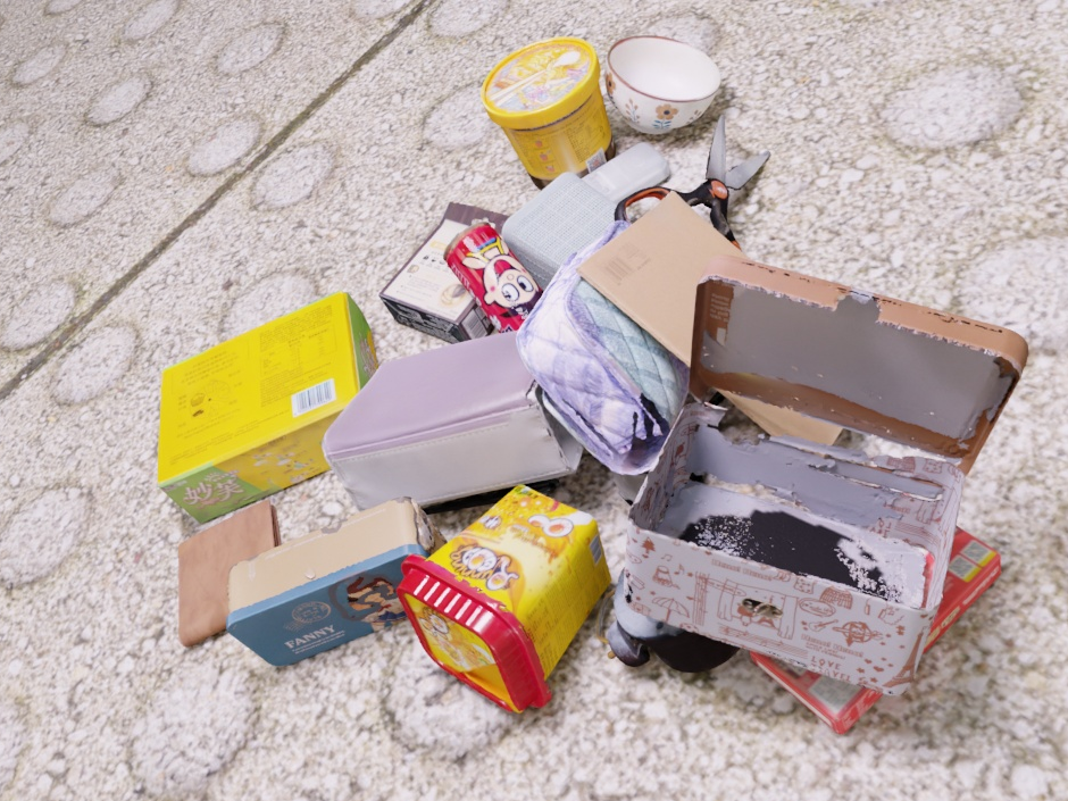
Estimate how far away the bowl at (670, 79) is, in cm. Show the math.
Edges: (605, 79), (721, 79)
Actual size parallel to the image plane ≈ 11.5 cm
Size in pixels = 721 - 605 = 116 px
Focal length ≈ 1040 px
Depth = focal length × actual size / size in pixels = 1040 × 11.5 / 116 = 103.1 cm
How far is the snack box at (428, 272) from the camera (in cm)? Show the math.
Edges: (453, 202), (453, 343)
Actual size parallel to the image plane ≈ 13.6 cm
Size in pixels = 343 - 202 = 141 px
Depth = focal length × actual size / size in pixels = 1040 × 13.6 / 141 = 100.3 cm
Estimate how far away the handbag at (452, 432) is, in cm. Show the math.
Edges: (322, 451), (541, 403)
Actual size parallel to the image plane ≈ 18.3 cm
Size in pixels = √((541 - 322)² + (451 - 403)²) = 224 px
Depth = focal length × actual size / size in pixels = 1040 × 18.3 / 224 = 85.0 cm
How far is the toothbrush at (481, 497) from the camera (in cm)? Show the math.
Edges: (422, 508), (557, 486)
Actual size parallel to the image plane ≈ 11.4 cm
Size in pixels = √((557 - 422)² + (508 - 486)²) = 137 px
Depth = focal length × actual size / size in pixels = 1040 × 11.4 / 137 = 86.5 cm
